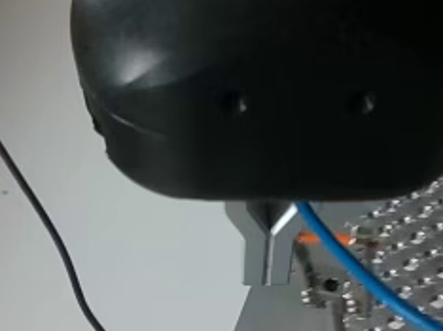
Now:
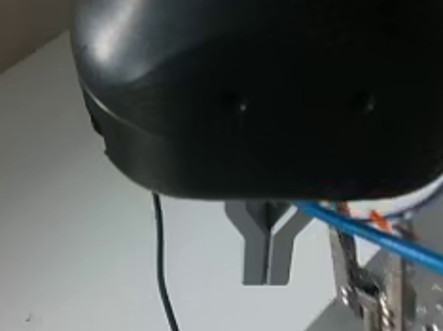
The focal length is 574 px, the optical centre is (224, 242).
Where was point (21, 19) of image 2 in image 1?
out of view
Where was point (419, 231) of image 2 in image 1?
hidden
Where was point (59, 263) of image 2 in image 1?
out of view
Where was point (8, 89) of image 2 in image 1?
out of view
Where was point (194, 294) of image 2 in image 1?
[80, 257]
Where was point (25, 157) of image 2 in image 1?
out of view
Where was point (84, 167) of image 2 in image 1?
out of view
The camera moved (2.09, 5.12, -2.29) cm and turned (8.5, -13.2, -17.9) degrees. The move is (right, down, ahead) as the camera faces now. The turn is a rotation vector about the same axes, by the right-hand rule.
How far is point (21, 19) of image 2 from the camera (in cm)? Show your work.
In image 1: out of view, so can't triangulate
Estimated depth ≈ 231.7 cm
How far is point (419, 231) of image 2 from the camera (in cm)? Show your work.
In image 1: hidden, so can't triangulate
Estimated depth ≈ 40.6 cm
